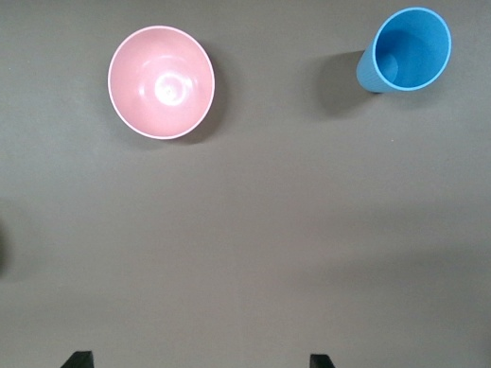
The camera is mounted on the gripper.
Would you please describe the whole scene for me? A plain grey surface is seen from above, with an empty pink bowl towards the upper left and a blue cup near the upper right corner. Two dark gripper tips show at the bottom edge, and a dark shadowy patch is visible at the left edge. Most of the surface is bare.
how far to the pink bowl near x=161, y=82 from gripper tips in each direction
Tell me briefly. Roughly 79 mm to the left, 219 mm up and 363 mm forward.
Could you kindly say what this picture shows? The picture shows a pink bowl and a blue cup on a plain grey surface, with the dark tips of a gripper at the bottom edge.
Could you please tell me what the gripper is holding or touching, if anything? Nothing; it appears empty.
